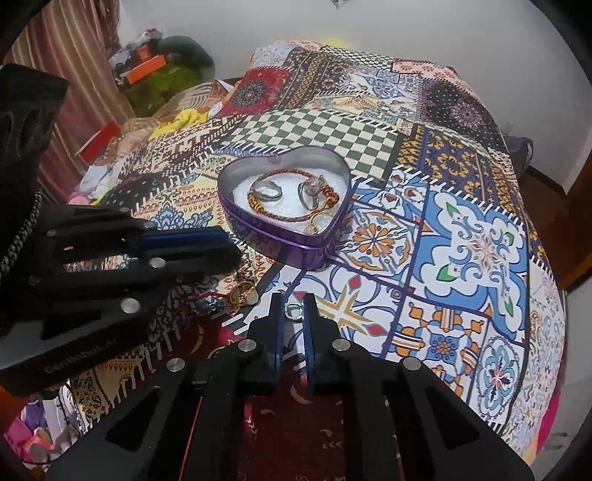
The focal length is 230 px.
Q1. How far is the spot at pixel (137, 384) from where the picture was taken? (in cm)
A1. 10.1 cm

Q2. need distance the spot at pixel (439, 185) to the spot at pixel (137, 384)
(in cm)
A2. 30.2 cm

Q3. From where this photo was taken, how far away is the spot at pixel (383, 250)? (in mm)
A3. 155 mm

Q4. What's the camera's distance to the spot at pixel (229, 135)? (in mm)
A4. 278 mm

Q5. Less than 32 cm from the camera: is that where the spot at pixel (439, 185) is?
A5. Yep

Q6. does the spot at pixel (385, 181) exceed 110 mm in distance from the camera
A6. Yep

